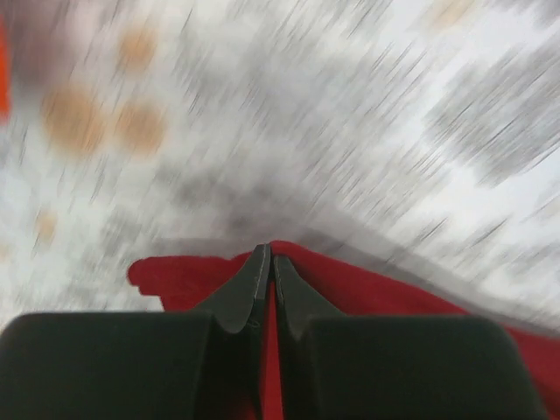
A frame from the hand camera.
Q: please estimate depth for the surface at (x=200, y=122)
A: 174 millimeters
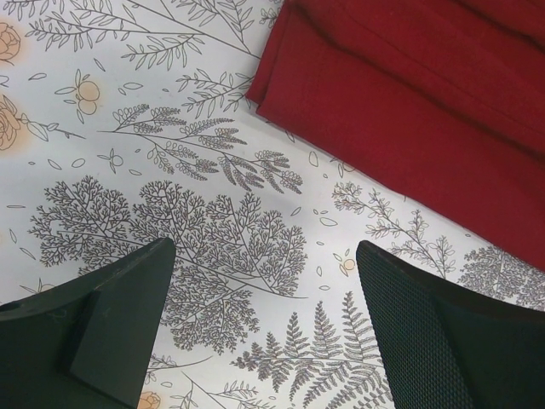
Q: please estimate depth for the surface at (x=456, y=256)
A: 216 millimeters
